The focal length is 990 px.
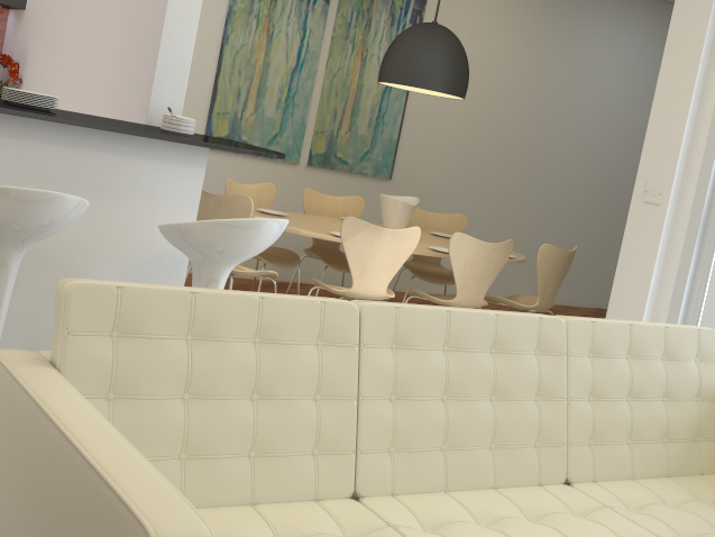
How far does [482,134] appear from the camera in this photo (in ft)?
28.3

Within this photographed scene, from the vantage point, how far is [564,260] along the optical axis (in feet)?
21.2

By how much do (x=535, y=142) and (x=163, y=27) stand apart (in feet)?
17.6

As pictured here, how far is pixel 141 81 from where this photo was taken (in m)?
4.38

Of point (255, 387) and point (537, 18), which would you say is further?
point (537, 18)

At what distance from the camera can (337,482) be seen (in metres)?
2.53

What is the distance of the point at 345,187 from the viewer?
7.95 meters

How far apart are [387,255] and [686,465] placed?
2.54 m

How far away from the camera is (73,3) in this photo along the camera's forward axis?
5.24m

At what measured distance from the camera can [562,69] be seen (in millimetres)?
8993

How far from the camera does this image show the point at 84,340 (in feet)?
7.13

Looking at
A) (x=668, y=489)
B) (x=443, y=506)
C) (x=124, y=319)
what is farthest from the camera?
(x=668, y=489)

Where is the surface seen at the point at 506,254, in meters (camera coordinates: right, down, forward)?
(0.92, -0.09, 6.10)

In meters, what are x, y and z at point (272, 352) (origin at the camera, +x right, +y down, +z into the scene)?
(-0.21, 0.20, 2.45)

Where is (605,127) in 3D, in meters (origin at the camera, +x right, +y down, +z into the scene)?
(2.39, -1.35, 9.47)

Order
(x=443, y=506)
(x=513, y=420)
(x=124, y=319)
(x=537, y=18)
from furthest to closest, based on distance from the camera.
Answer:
1. (x=537, y=18)
2. (x=513, y=420)
3. (x=443, y=506)
4. (x=124, y=319)

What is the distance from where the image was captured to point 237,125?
7277mm

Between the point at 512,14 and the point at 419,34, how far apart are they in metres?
2.54

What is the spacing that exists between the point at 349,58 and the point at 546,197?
2575 mm

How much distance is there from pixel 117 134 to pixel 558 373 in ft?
5.84

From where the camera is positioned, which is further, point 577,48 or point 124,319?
point 577,48

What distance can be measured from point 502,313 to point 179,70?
6.96ft

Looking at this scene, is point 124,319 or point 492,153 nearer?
point 124,319
